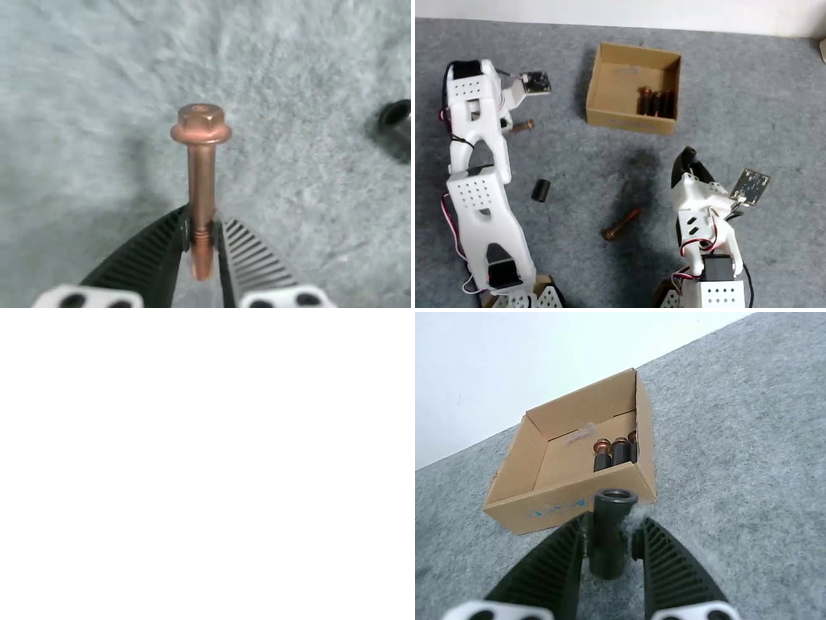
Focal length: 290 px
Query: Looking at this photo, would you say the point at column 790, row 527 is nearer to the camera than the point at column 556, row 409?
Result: Yes.
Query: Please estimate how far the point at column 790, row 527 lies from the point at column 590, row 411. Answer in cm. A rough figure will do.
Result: 25cm.
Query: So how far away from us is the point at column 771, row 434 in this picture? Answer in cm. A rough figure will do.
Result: 23cm.
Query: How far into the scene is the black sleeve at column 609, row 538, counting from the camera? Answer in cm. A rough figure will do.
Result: 12cm.
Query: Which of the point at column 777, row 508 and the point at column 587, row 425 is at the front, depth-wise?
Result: The point at column 777, row 508.
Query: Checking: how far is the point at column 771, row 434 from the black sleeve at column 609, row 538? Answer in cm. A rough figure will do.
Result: 17cm.
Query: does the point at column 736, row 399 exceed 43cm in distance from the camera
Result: No.
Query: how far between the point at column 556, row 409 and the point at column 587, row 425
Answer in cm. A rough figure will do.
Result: 4cm.
